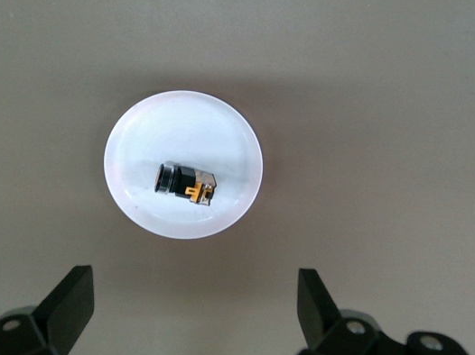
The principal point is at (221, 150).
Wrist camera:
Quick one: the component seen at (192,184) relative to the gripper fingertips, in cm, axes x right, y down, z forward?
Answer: -2.2, -2.1, 23.3
